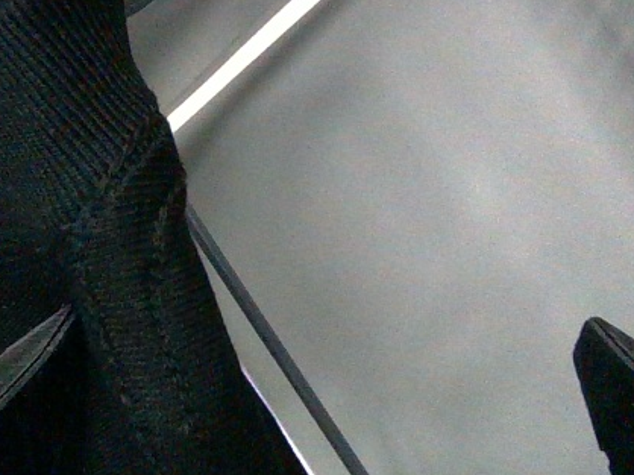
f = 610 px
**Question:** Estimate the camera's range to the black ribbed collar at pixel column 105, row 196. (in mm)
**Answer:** The camera sees the black ribbed collar at pixel column 105, row 196 at a depth of 77 millimeters.

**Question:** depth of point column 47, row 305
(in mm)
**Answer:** Along the camera's viewing axis, point column 47, row 305 is 89 millimeters out.

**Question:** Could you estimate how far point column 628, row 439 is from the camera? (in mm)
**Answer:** The camera is separated from point column 628, row 439 by 91 millimeters.

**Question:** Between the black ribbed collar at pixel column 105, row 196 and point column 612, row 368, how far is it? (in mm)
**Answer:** The Euclidean distance from point column 612, row 368 to the black ribbed collar at pixel column 105, row 196 measures 78 millimeters.

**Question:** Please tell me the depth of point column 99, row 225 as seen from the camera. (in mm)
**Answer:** Point column 99, row 225 has a depth from the camera of 76 millimeters.

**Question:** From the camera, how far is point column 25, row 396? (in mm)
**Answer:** Measured from the camera, point column 25, row 396 is 72 millimeters away.

